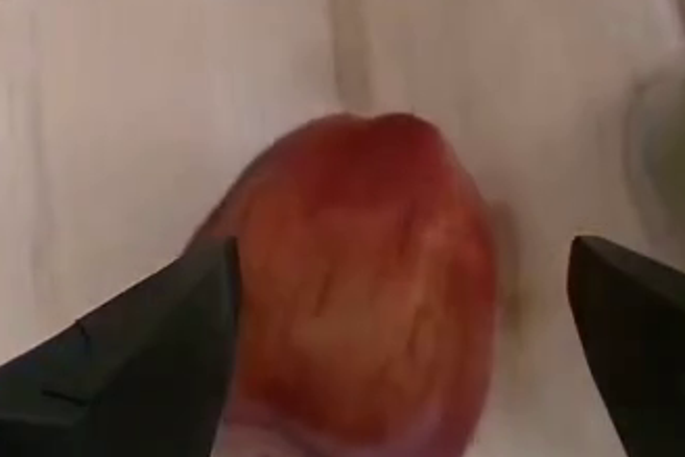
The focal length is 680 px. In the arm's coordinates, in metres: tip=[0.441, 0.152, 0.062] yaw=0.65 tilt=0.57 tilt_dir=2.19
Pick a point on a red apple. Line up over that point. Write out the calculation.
Red apple: pixel (362, 318)
Where the gripper would land: (414, 268)
Error right in the image ~ -0.010 m
Error up in the image ~ -0.008 m
Image right, in the arm's axes = (cos(yaw), sin(yaw)) = (cos(0.65), sin(0.65)) = (0.796, 0.605)
Image up, in the arm's axes = (-sin(yaw), cos(yaw)) = (-0.605, 0.796)
Move = error right * image right + error up * image up = -0.010 * (0.796, 0.605) + (-0.008) * (-0.605, 0.796) = (-0.003, -0.012) m
Goal = tip + move = (0.441, 0.152) + (-0.003, -0.012) = (0.438, 0.140) m
Distance to move = sqrt((-0.003)**2 + (-0.012)**2) = 0.012 m
Lined up before the move (within 0.02 m)? 0.012 < 0.02, so yes
